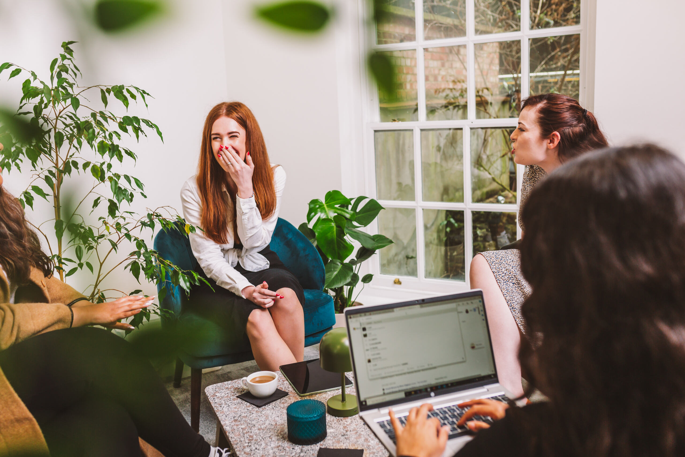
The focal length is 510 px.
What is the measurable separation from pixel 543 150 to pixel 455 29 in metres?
1.67

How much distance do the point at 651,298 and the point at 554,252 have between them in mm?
120

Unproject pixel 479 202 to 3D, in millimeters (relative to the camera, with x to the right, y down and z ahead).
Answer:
(747, -140, 2768)

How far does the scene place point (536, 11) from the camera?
239 cm

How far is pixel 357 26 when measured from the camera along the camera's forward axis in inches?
7.9

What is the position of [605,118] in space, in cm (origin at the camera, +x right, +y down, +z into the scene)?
(111, -46, 214)

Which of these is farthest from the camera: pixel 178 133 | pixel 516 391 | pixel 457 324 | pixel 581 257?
pixel 516 391

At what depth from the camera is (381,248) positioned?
2.85m

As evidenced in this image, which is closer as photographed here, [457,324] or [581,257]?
[581,257]

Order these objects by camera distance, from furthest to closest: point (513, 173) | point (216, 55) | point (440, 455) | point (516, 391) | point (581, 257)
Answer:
point (513, 173) → point (516, 391) → point (440, 455) → point (581, 257) → point (216, 55)

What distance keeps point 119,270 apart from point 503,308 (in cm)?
125

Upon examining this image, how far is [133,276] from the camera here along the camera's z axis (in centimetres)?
210

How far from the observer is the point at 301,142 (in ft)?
9.04

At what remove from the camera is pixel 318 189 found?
2.87 meters

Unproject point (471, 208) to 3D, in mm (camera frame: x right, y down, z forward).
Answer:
(701, -108, 2771)

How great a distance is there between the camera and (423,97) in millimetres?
2125

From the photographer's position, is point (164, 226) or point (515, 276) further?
point (515, 276)

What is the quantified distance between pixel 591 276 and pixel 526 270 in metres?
0.09

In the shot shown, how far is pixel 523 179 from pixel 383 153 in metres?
1.08

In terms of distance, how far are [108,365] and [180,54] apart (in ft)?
0.43

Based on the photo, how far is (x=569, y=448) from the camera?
0.65m

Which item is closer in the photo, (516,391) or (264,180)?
(516,391)

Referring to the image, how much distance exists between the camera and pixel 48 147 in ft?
0.77
